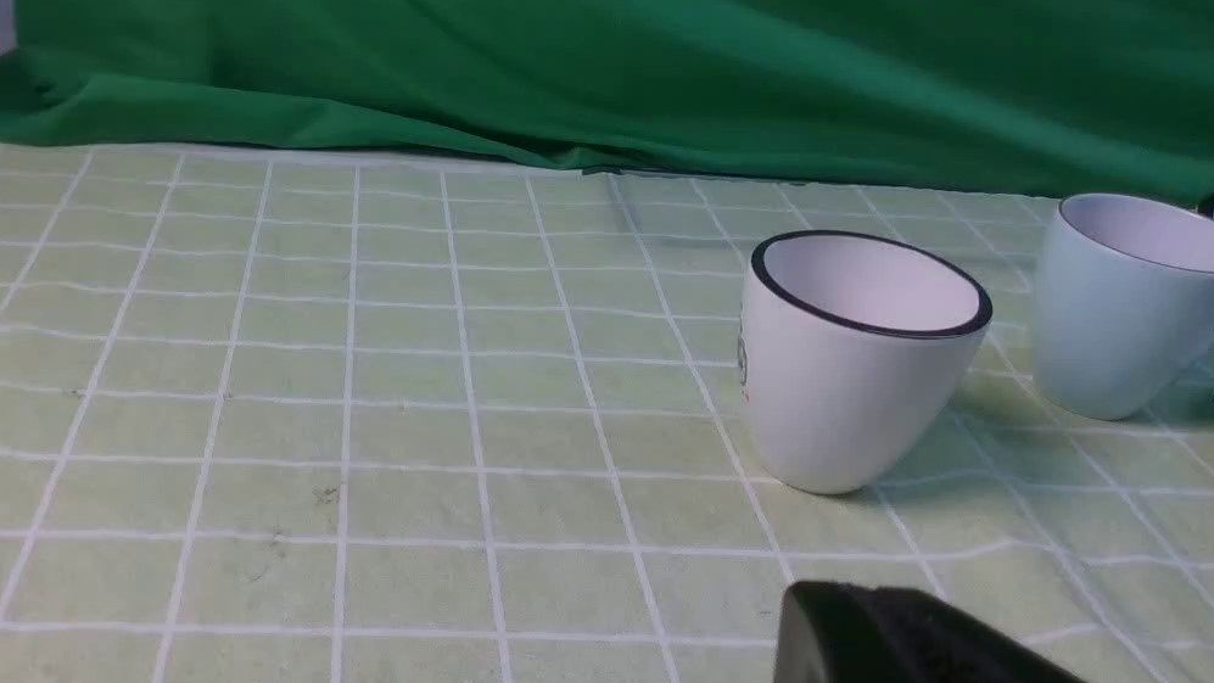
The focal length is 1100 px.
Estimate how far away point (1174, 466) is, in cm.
42.3
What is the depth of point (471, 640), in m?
0.32
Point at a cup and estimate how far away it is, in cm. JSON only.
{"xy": [1118, 303], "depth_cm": 41.5}
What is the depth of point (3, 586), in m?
0.32
